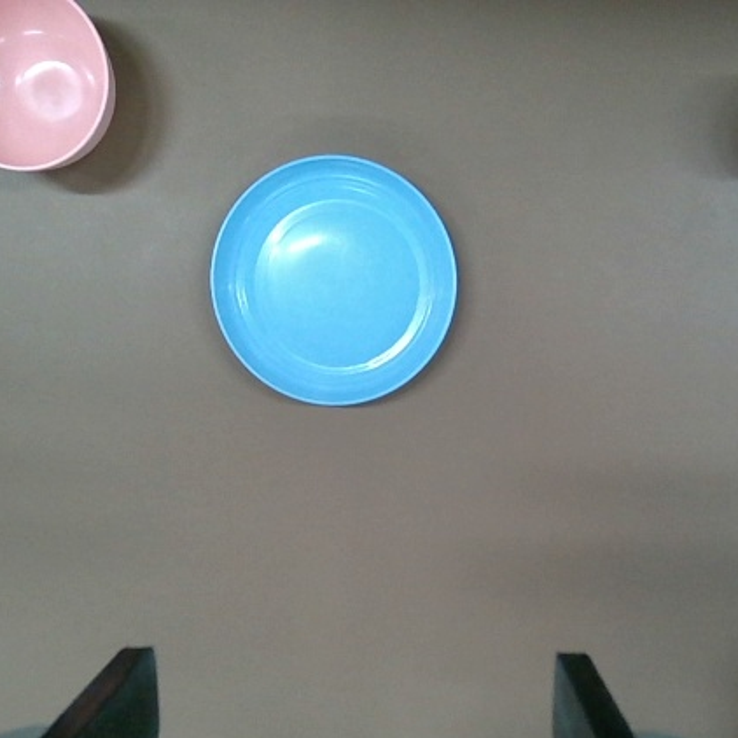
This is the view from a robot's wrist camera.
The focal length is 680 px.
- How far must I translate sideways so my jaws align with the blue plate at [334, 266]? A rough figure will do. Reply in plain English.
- The side-to-side move that centers the gripper on the blue plate at [334, 266] is 4 cm left.
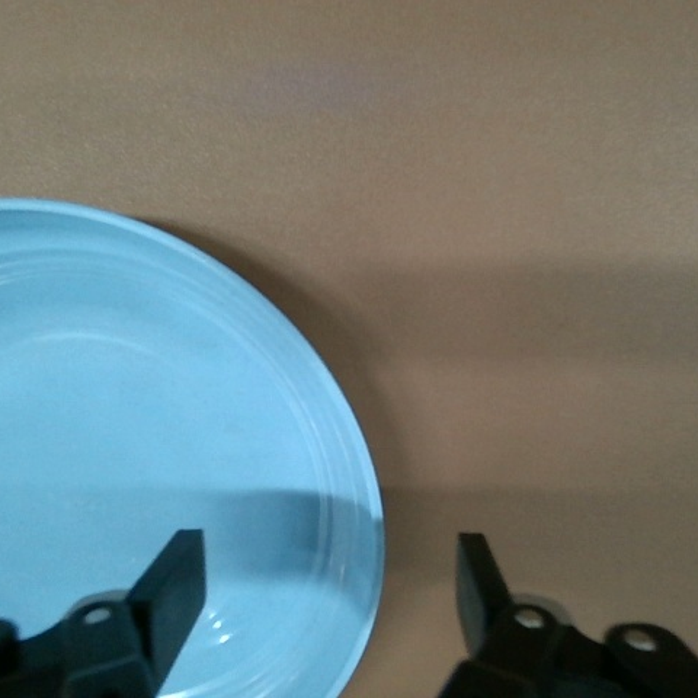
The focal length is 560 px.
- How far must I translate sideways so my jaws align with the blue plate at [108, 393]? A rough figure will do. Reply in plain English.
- The side-to-side move that centers the gripper on the blue plate at [108, 393] is 7 cm left.
